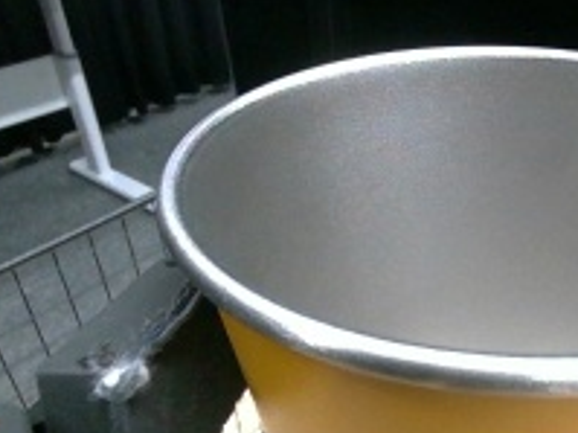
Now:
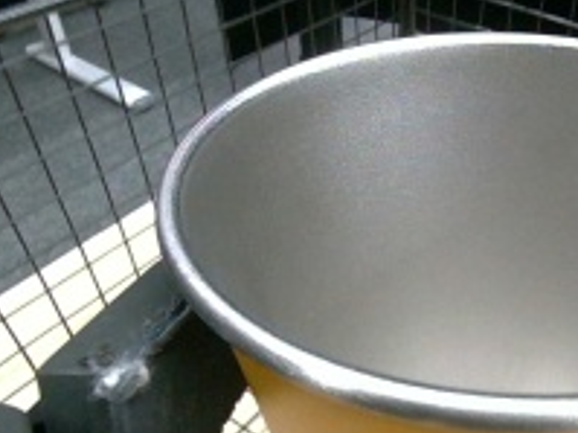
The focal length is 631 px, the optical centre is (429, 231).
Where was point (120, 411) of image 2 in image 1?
on the gripper
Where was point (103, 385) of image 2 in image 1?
on the gripper
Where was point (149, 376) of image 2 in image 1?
on the gripper
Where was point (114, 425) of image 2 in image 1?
on the gripper
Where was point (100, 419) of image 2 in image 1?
on the gripper
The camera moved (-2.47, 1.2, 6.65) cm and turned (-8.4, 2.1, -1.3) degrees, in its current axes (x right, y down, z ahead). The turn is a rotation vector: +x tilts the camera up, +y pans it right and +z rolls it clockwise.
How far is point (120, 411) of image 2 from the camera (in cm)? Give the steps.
Match in image 1: it moves with the camera, so can't triangulate
Estimated depth ≈ 6.1 cm
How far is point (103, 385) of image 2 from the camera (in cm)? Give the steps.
Match in image 1: it moves with the camera, so can't triangulate
Estimated depth ≈ 6.0 cm
